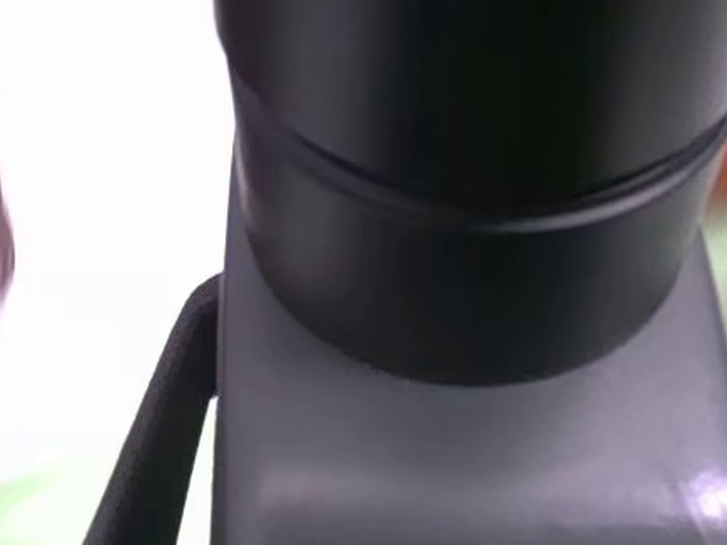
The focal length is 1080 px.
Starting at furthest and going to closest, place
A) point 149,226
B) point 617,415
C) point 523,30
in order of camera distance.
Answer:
point 149,226
point 617,415
point 523,30

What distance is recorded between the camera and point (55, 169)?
1.304ft

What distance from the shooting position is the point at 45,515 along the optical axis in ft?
0.950

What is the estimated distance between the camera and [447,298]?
0.296 feet

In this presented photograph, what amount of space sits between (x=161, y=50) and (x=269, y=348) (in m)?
0.345

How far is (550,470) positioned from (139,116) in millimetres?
349

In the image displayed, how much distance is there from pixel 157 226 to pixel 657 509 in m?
0.303

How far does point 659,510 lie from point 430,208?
37mm

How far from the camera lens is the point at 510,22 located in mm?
67

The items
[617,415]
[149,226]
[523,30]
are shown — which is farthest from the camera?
[149,226]

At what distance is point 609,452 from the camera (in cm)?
9.9

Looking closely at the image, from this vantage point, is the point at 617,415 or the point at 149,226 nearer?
the point at 617,415

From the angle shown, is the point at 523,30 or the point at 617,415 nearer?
the point at 523,30

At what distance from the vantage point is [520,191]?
79mm

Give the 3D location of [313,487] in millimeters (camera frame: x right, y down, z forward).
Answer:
(-5, 20, 97)

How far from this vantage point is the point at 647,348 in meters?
0.105

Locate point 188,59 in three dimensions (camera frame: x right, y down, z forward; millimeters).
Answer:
(-70, -85, 435)

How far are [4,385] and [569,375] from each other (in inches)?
10.16

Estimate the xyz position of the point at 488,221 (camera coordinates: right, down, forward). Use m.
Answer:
(0.009, -0.004, 0.082)

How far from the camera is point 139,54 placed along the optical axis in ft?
1.395

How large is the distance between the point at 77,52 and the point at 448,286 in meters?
0.356

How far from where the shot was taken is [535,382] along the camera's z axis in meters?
0.102
